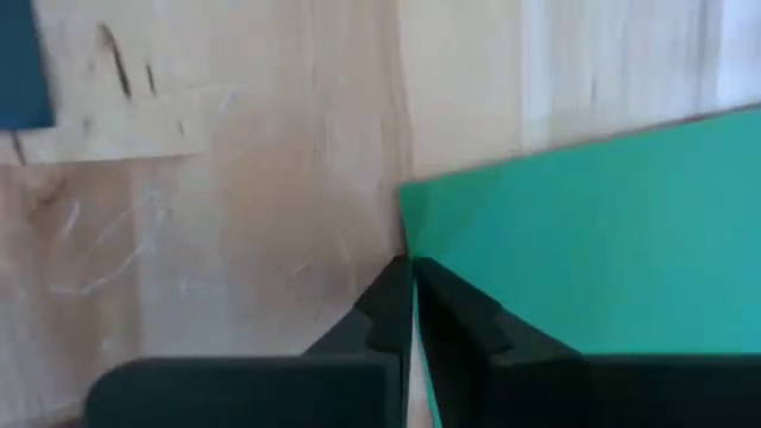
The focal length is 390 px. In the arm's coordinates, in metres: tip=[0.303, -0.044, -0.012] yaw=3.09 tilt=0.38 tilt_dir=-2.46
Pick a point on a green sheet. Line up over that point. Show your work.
Green sheet: at (601, 232)
Where the gripper would land: (412, 278)
Offset right in the image: about 0.070 m
Offset up in the image: about 0.010 m
Image right, in the arm's axes = (cos(yaw), sin(yaw)) = (cos(3.09), sin(3.09)) = (-0.999, 0.052)
Image up, in the arm's axes = (-sin(yaw), cos(yaw)) = (-0.052, -0.999)
Move = offset right * image right + offset up * image up = 0.070 * (-0.999, 0.052) + 0.010 * (-0.052, -0.999) = (-0.070, -0.006) m
Goal = tip + move = (0.303, -0.044) + (-0.070, -0.006) = (0.233, -0.050) m
Length of the move = sqrt((-0.070)^2 + (-0.006)^2) = 0.070 m
Lined up to begin with (within 0.02 m)? 0.070 >= 0.02, so no
